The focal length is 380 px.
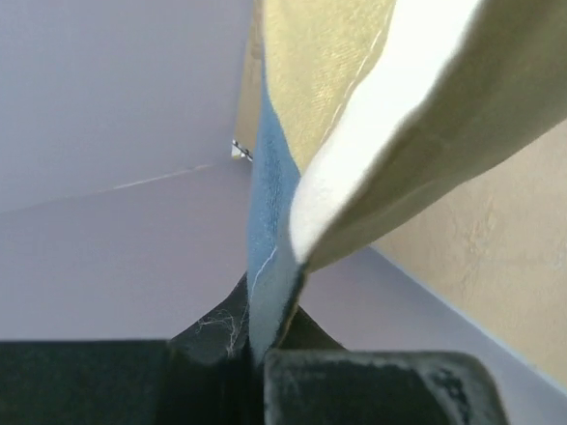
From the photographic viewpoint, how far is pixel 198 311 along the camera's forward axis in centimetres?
40.6

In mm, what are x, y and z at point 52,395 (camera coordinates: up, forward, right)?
(-15, 31, -19)

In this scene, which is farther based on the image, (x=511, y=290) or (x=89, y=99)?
(x=89, y=99)

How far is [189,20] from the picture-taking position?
0.481 m

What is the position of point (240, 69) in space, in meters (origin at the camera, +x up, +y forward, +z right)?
(0.220, 0.575, -0.067)

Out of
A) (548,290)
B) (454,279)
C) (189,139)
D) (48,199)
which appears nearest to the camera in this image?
(548,290)

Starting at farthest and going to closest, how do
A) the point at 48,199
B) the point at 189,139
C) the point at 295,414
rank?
the point at 189,139 > the point at 48,199 > the point at 295,414

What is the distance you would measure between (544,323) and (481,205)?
13.1 centimetres

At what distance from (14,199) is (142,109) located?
192 millimetres

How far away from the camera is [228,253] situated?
48.6 cm

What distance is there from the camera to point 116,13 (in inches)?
16.45

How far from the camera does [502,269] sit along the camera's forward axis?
0.382 meters

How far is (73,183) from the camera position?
1.631ft

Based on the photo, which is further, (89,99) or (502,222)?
(89,99)

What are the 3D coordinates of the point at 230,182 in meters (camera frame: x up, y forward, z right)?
(0.050, 0.618, -0.087)

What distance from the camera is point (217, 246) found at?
19.36 inches

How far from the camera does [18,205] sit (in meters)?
0.465

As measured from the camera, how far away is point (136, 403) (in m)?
0.030

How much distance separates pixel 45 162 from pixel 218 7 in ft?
0.978

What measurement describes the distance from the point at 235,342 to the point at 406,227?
404mm

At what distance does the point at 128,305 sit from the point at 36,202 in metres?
0.207

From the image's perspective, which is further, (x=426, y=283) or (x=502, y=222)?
(x=426, y=283)

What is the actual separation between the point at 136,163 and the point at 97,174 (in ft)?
0.186
